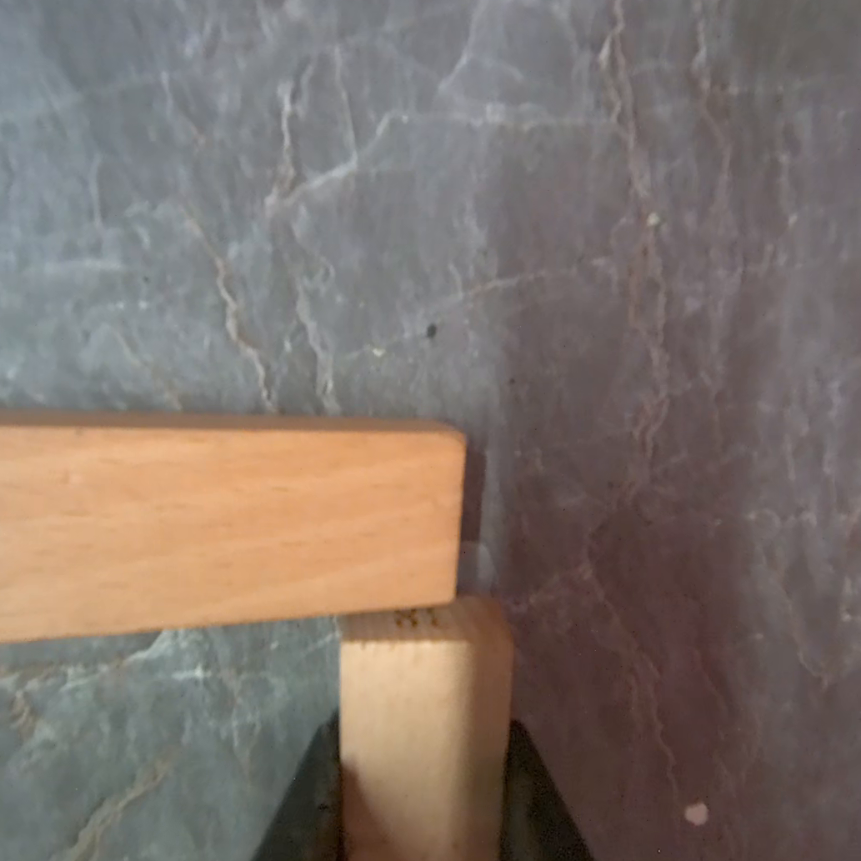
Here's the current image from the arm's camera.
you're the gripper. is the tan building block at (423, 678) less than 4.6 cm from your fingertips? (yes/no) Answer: yes
